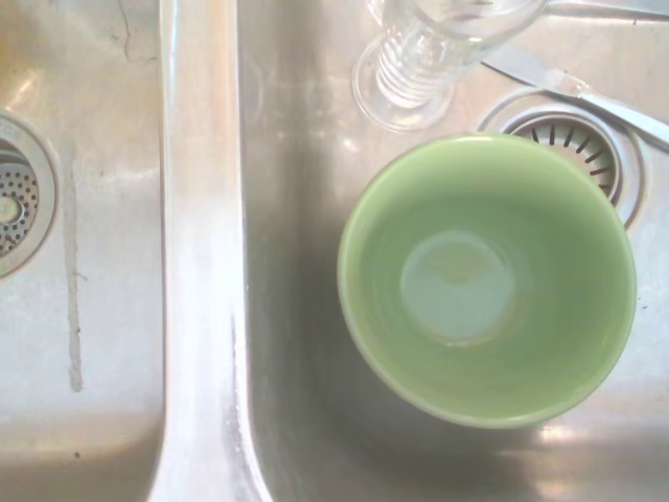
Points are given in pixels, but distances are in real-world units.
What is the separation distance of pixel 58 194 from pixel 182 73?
9.05 inches

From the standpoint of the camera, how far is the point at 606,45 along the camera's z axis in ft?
1.36

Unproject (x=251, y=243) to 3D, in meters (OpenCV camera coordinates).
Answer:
(-0.033, -0.004, 0.224)

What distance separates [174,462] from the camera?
0.673 feet

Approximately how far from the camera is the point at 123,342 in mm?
401

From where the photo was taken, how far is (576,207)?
0.34 metres

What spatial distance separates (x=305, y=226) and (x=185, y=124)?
18.3cm

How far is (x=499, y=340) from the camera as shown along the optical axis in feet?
1.26

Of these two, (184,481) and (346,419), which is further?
(346,419)

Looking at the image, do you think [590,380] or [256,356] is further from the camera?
[590,380]

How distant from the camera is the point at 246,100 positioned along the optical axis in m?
0.22

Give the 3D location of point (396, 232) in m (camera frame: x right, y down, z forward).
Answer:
(0.032, -0.013, 0.370)

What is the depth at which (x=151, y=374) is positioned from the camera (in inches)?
15.77

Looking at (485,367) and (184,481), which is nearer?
(184,481)

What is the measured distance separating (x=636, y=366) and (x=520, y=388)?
11.2 centimetres

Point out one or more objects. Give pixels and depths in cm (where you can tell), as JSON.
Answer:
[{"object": "green bowl", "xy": [487, 281], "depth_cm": 39.6}, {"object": "clear glass", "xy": [438, 47]}]

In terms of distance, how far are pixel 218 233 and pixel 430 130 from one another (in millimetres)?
233

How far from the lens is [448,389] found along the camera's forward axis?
33.5 cm
